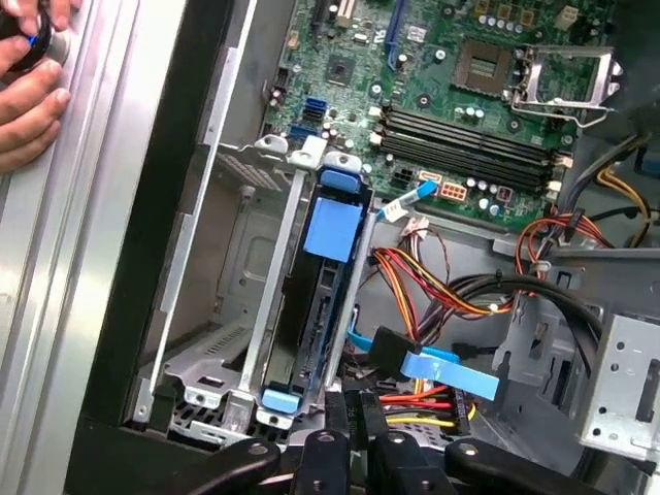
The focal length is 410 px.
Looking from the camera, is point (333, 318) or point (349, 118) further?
point (349, 118)

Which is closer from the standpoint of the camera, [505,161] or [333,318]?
[333,318]

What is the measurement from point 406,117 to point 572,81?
0.454 ft

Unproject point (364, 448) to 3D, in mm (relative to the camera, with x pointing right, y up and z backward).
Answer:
(10, -58, -120)

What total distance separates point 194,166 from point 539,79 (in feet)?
0.953

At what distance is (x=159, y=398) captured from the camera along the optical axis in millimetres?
180

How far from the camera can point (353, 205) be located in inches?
7.60

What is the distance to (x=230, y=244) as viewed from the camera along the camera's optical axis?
34.5cm

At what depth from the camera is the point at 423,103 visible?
32.9 cm

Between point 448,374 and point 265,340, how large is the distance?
86 mm

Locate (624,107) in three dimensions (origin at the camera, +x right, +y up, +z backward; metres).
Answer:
(0.210, 0.104, -0.288)

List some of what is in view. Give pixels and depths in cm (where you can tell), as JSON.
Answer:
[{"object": "disk", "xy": [328, 270], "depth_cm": 19.4}, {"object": "blue ribbon cable", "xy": [449, 369]}]

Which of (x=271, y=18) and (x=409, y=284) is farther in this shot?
(x=409, y=284)

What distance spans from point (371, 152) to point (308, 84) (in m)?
0.075

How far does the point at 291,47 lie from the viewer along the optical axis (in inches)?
12.92

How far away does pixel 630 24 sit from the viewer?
12.01 inches

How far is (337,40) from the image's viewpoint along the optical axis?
1.082ft

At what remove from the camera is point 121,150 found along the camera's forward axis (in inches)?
13.87
